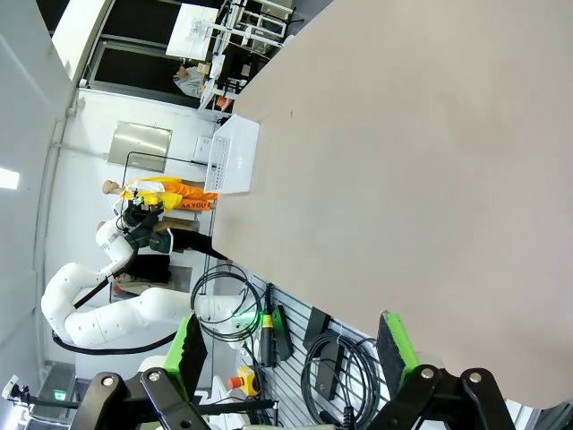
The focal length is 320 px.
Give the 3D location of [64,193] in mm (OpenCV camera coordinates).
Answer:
(-3010, -438, 3616)

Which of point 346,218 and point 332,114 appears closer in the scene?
point 346,218

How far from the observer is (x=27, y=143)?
101.23 inches

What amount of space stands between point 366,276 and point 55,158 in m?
4.554

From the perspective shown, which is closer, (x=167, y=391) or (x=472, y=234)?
(x=167, y=391)

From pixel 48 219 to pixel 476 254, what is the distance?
4.711 metres

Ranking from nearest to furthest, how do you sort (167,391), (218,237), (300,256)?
(167,391) < (300,256) < (218,237)

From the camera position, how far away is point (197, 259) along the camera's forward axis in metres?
4.359

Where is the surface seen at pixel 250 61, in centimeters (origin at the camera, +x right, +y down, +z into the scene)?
(-38.6, -167.6, 300.7)

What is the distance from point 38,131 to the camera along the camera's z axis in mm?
2763

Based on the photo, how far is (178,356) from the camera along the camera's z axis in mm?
105

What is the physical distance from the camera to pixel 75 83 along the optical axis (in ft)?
11.500

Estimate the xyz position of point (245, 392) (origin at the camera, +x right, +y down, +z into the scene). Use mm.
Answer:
(-134, 531, 933)

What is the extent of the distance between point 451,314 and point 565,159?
0.174m

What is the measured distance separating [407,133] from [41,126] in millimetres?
4011

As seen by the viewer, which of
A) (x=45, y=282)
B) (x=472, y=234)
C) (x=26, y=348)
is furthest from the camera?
(x=45, y=282)

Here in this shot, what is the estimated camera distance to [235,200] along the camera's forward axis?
97.3 centimetres

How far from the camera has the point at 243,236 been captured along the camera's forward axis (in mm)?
855

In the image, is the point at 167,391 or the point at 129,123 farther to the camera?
the point at 129,123

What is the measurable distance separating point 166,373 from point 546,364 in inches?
10.11

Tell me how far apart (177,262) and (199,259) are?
30.5 centimetres

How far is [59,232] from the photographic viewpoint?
3.597m

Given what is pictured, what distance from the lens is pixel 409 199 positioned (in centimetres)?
34.5
